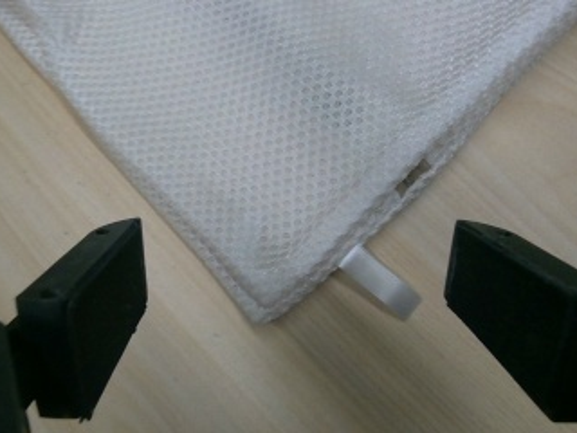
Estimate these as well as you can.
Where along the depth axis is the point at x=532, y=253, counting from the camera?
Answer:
Roughly 0.08 metres
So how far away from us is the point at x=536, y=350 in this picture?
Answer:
Roughly 0.07 metres
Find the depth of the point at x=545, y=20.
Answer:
Roughly 0.15 metres
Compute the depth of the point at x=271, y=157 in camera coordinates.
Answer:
Roughly 0.16 metres
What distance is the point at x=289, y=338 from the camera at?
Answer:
Roughly 0.14 metres
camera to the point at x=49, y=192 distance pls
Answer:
Roughly 0.16 metres
